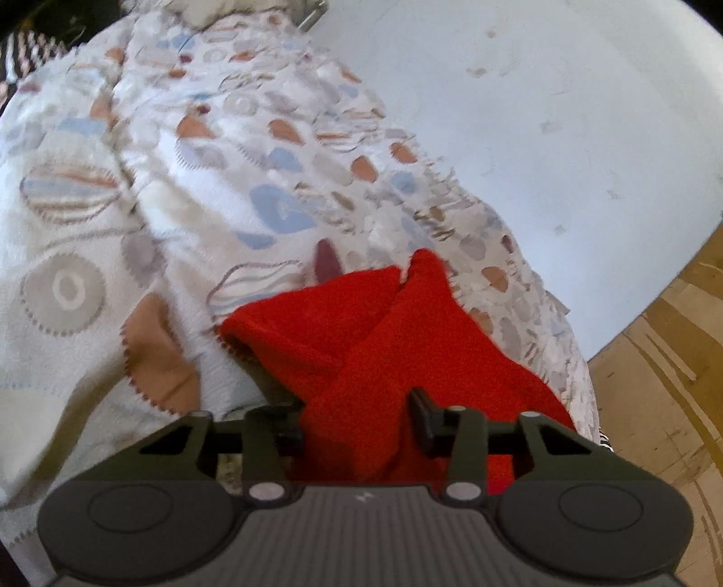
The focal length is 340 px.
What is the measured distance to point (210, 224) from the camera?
21.5cm

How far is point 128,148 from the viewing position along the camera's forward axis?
0.216 m

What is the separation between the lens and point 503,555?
40mm

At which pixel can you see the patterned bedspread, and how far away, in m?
(136, 190), 0.196 m

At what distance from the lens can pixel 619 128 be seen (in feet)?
3.386

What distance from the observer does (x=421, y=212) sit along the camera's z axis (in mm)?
561

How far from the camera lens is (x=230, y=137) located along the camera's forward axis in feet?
1.101

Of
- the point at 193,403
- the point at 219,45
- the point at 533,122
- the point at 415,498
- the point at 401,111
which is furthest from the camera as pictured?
the point at 401,111

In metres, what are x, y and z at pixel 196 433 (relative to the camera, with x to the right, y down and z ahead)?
(-0.047, 0.033, 0.080)

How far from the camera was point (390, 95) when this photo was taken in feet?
4.431

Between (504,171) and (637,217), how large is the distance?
70.0 cm

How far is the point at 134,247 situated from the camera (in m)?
0.160

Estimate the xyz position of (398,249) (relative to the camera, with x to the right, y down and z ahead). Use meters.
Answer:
(0.042, -0.082, 0.425)

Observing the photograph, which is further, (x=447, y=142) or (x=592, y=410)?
(x=447, y=142)

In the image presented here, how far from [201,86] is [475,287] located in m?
0.545

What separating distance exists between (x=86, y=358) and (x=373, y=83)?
169.6cm

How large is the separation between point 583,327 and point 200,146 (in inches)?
65.19

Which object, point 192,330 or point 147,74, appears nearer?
point 192,330

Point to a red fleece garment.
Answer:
(398,334)
